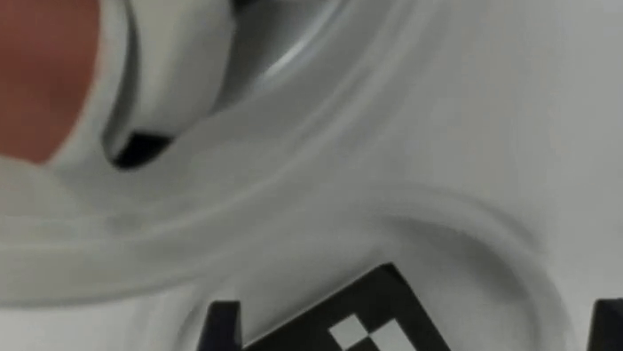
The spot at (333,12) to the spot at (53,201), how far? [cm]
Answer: Estimated: 7.8cm.
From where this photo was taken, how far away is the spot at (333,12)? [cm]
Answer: The spot at (333,12) sits about 14.9cm away.
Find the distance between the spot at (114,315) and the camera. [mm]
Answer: It's 161mm away.
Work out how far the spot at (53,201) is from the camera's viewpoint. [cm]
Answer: Roughly 15.2cm from the viewpoint.
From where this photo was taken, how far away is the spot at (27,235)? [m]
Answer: I'd estimate 0.153m.
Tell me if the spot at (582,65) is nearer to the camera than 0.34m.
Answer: yes
